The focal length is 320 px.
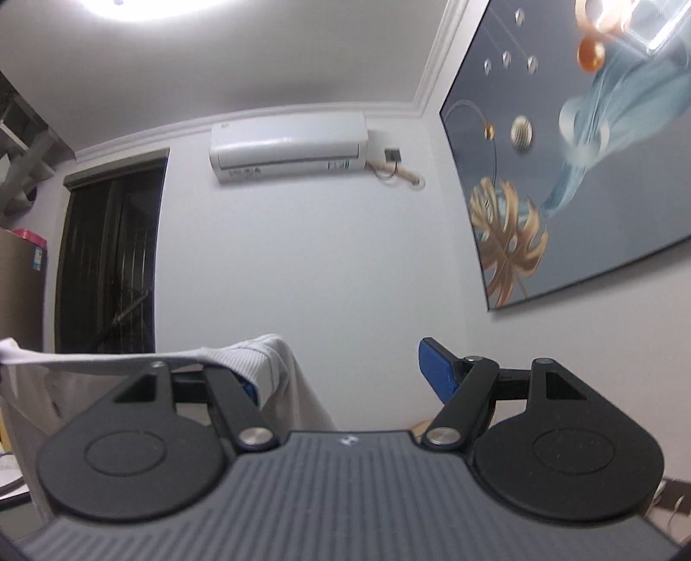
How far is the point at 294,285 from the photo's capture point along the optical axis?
4.980 feet

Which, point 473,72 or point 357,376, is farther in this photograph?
point 357,376

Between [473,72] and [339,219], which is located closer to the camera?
[473,72]

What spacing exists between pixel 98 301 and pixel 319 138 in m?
1.593

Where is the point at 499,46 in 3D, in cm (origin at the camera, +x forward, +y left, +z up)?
(85.5, -52.8, 79.0)

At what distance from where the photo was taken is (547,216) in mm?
824

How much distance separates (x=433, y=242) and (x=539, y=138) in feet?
2.900

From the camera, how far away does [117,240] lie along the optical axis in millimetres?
1588

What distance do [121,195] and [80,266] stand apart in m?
0.536

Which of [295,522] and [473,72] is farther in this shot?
[473,72]

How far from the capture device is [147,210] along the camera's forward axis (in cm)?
162.6

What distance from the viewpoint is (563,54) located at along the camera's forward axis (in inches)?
23.03

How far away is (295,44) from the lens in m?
1.246

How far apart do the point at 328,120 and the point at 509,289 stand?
1.154m

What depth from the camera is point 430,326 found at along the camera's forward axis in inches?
59.63

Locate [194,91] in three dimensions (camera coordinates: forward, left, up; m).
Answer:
(1.385, 0.845, 0.948)

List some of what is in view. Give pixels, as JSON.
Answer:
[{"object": "garment", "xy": [258, 358]}]

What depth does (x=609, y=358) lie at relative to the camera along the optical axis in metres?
0.609
